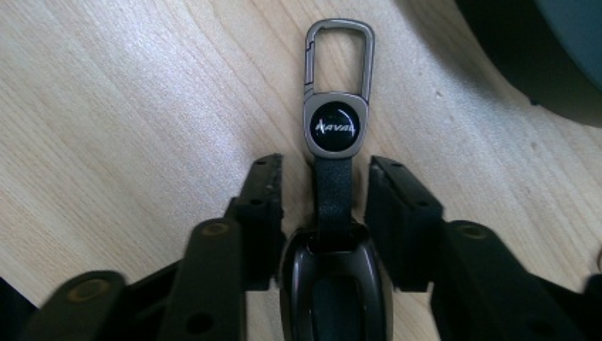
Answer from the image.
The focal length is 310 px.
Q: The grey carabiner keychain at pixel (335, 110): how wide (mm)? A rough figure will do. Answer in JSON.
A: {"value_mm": 21}
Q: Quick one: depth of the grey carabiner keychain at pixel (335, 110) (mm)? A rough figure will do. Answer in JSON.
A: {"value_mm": 82}
